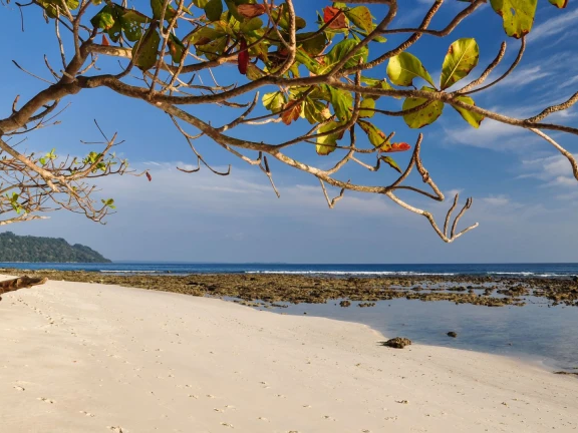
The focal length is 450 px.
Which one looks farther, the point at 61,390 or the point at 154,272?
the point at 154,272

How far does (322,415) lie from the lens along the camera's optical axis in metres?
3.69

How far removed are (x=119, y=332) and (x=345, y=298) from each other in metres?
12.9

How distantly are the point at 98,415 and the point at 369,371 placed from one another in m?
3.64

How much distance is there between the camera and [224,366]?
483 centimetres

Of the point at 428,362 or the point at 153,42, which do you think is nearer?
the point at 153,42

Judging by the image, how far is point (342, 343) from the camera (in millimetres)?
8057

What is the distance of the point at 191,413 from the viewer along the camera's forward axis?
3.25 m

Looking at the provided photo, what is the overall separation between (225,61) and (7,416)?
2.63 m

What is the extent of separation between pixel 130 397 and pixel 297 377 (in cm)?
193

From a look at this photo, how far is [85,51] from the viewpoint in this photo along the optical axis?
1693mm

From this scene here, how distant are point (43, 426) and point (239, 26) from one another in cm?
264

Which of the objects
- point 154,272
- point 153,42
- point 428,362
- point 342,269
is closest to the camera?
point 153,42

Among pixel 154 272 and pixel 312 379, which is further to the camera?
pixel 154 272

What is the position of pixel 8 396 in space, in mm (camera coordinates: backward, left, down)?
(-3054, 1889, 1214)

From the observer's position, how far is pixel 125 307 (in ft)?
29.4

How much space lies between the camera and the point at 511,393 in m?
5.72

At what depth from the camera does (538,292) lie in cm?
2170

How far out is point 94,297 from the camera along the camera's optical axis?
1003 cm

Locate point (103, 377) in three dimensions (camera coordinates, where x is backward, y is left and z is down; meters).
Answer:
(-3.76, 1.54, 1.34)

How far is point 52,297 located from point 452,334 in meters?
8.29

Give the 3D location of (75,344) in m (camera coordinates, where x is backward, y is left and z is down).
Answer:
(-4.73, 2.22, 1.33)

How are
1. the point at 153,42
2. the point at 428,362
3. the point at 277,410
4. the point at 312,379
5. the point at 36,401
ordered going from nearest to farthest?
the point at 153,42, the point at 36,401, the point at 277,410, the point at 312,379, the point at 428,362
